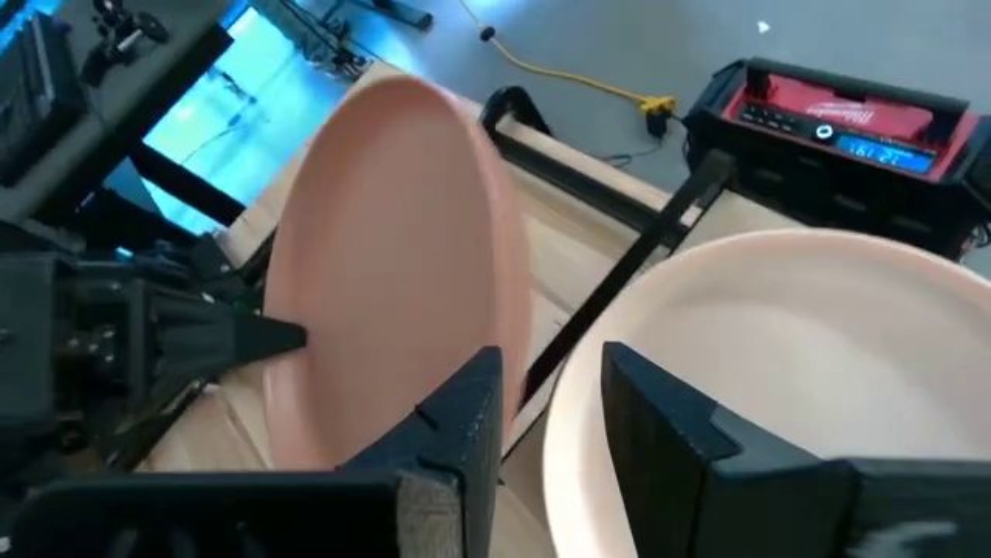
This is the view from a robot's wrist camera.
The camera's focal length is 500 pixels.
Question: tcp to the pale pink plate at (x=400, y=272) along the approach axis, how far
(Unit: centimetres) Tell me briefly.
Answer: Something like 11.2 centimetres.

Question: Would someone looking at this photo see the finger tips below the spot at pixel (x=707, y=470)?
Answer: No.

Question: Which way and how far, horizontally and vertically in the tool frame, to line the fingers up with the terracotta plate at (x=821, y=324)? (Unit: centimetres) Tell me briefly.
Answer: Shift 13.4 centimetres right and 4.4 centimetres down.

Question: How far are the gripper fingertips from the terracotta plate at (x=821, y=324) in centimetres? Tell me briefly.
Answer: The fingertips are 17.9 centimetres from the terracotta plate at (x=821, y=324).

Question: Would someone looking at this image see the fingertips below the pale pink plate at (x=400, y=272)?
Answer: Yes.

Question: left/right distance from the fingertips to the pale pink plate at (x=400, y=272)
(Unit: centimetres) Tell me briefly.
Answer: 5.7 centimetres left.

